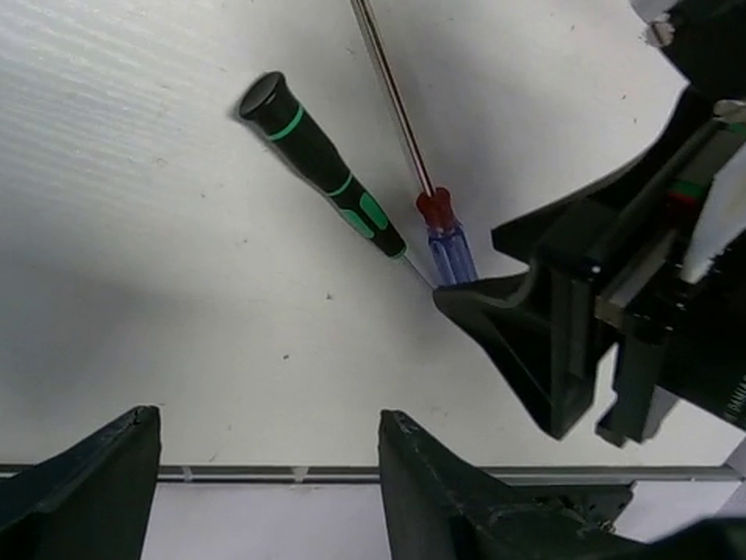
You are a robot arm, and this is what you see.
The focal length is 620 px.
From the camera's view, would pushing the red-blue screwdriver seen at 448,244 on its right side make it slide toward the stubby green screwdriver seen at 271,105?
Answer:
Yes.
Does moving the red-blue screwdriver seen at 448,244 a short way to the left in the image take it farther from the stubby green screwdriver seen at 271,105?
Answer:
No.
